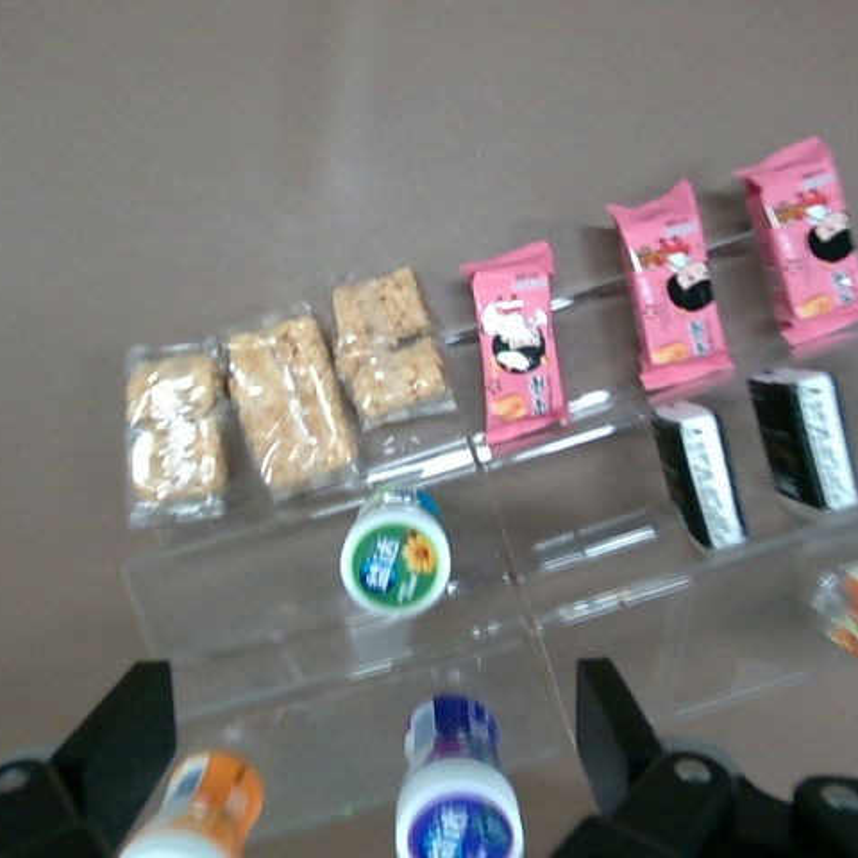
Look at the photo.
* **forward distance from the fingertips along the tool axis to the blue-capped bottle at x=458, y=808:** 0.119 metres
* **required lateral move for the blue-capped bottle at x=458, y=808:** Right
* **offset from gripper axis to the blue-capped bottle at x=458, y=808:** Right by 0.023 metres, down by 0.123 metres
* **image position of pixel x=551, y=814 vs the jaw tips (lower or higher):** Lower
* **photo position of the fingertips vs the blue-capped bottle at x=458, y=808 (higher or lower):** Higher
